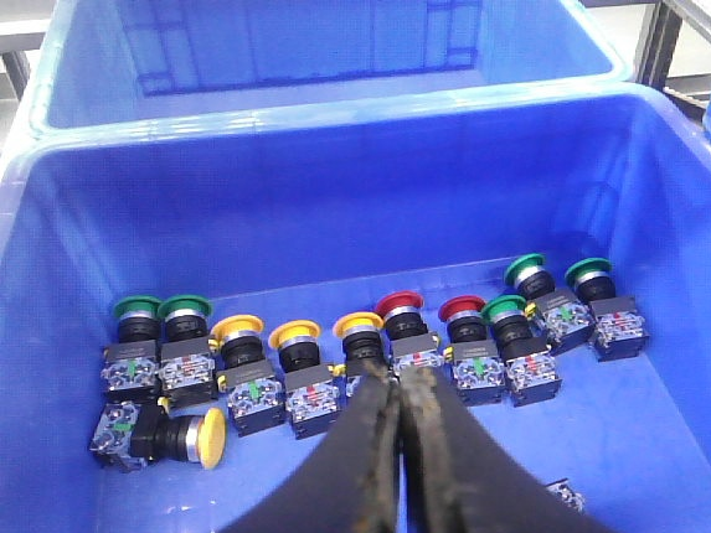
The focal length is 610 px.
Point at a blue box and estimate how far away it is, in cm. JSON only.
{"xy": [125, 62], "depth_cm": 62.8}
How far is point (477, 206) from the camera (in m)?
0.479
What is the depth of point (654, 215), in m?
0.432
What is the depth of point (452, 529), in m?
0.068
